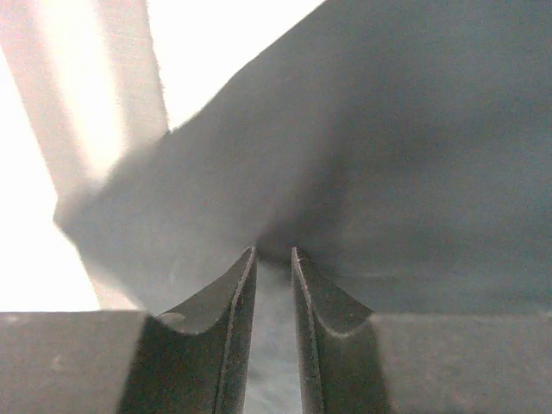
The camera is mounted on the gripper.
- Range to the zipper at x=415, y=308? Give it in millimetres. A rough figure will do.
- I don't see any zipper in this image.
- How far are point x=206, y=45 and the black cloth at x=388, y=155 from each other? Give it in millimetres. A rough figure will do.
- Looks like 76 millimeters.
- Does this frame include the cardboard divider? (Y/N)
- N
